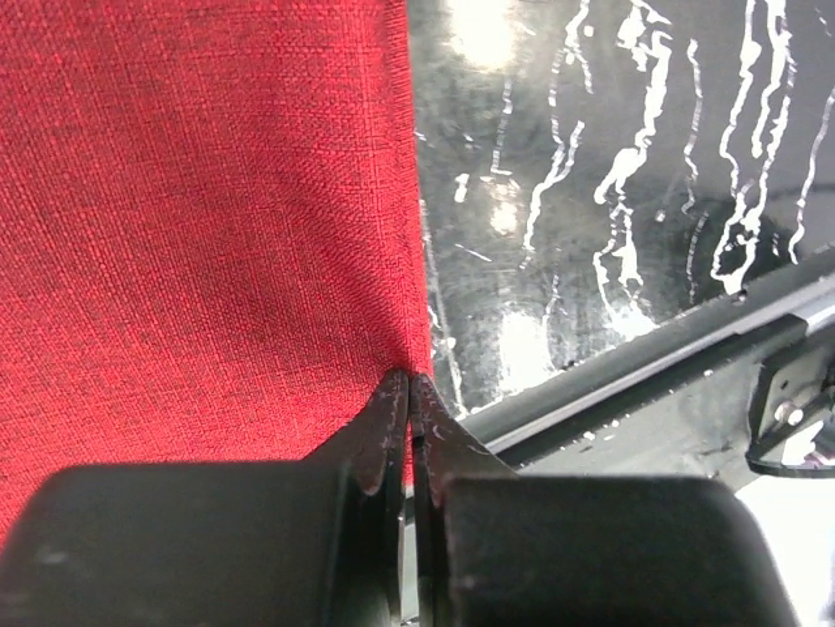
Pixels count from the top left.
1. Are my finger tips less than 1 in off from the red cloth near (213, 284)? Reply YES or NO.
NO
